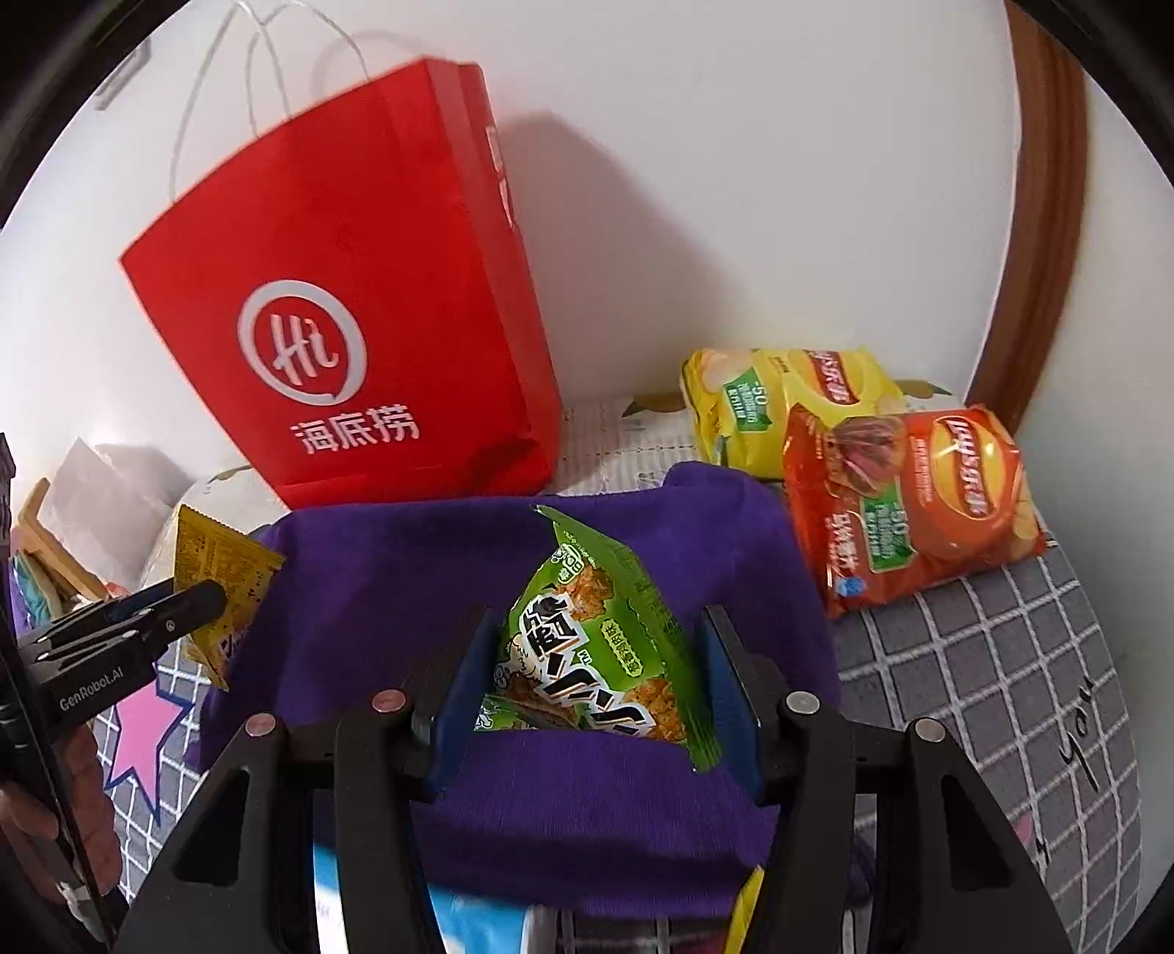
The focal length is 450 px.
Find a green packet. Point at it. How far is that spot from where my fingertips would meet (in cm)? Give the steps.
Where the fingertips would meet: at (600, 624), depth ≈ 12.9 cm
Green packet: at (593, 650), depth ≈ 9.3 cm
Forward = object depth - fingertip depth = 9.3 - 12.9 = -3.6 cm
Right of the fingertips ≈ -0.2 cm
Down from the fingertips ≈ -0.4 cm
Distance = sqrt(forward^2 + right^2 + down^2) = sqrt((-3.6)^2 + (-0.2)^2 + (-0.4)^2) = 3.6 cm
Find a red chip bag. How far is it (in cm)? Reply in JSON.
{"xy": [902, 505], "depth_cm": 20.2}
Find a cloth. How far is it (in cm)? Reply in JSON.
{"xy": [593, 823], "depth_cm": 16.7}
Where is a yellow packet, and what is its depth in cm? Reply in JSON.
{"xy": [210, 551], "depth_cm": 16.0}
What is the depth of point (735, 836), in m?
0.148
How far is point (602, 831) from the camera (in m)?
0.164
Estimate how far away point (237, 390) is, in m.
0.211
